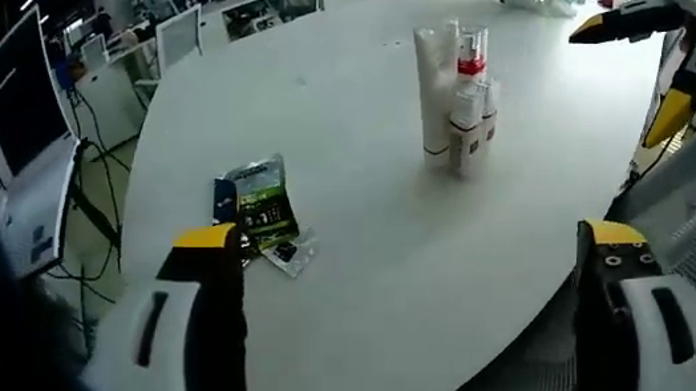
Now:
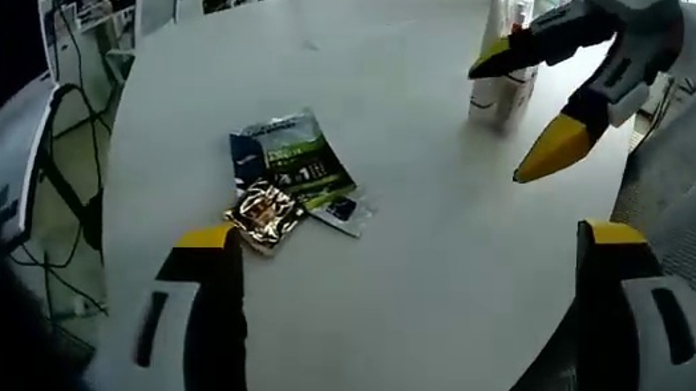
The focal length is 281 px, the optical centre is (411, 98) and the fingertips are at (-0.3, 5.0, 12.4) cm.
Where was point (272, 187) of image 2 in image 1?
[238, 228]
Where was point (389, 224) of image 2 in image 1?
[328, 266]
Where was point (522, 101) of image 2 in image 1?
[476, 146]
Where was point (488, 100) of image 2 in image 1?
[440, 145]
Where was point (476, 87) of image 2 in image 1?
[427, 132]
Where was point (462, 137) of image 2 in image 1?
[418, 180]
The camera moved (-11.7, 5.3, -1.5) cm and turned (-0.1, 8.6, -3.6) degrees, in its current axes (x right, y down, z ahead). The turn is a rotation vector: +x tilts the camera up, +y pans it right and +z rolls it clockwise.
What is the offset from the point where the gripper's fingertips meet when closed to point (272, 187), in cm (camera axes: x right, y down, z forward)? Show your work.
Same point in image 1: (238, 228)
Lens distortion: too large to triangulate
Estimated depth ~ 24.4 cm
Right of the camera ~ -13.7 cm
Down from the camera ~ 8.7 cm
From the fingertips = (right, down, depth) - fingertips = (-13.7, 8.7, 24.4) - (-0.3, 5.0, 12.4) = (-13.4, 3.7, 12.0) cm
Would closing now pinch that exact spot? no
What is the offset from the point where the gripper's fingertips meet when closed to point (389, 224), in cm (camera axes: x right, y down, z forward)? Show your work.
Same point in image 1: (328, 266)
Lens distortion: too large to triangulate
Estimated depth ~ 23.2 cm
Right of the camera ~ -1.9 cm
Down from the camera ~ 11.1 cm
From the fingertips = (right, down, depth) - fingertips = (-1.9, 11.1, 23.2) - (-0.3, 5.0, 12.4) = (-1.6, 6.1, 10.8) cm
Would closing now pinch that exact spot? no
